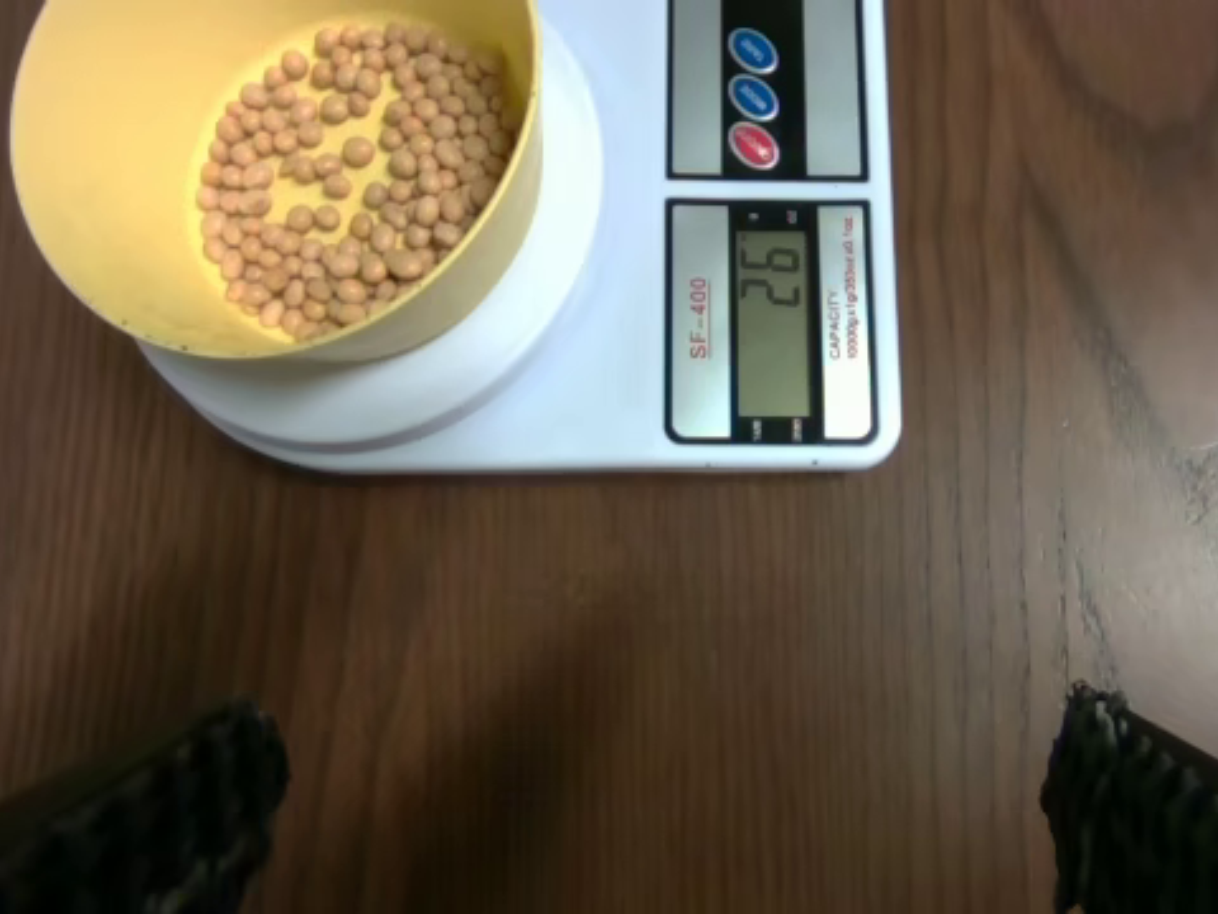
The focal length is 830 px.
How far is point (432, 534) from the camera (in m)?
0.238
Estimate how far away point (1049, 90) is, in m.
0.241
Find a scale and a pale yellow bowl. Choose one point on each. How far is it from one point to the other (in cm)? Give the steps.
Scale: pixel (673, 344), depth: about 21.9 cm
Pale yellow bowl: pixel (138, 64), depth: about 19.9 cm
Offset across the image: about 14.6 cm
Depth offset = 21.9 - 19.9 = 2.0 cm
Straight-line distance = sqrt(offset across the image^2 + depth offset^2) = sqrt(14.6^2 + 2.0^2) = 14.7 cm
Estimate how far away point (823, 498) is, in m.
0.227
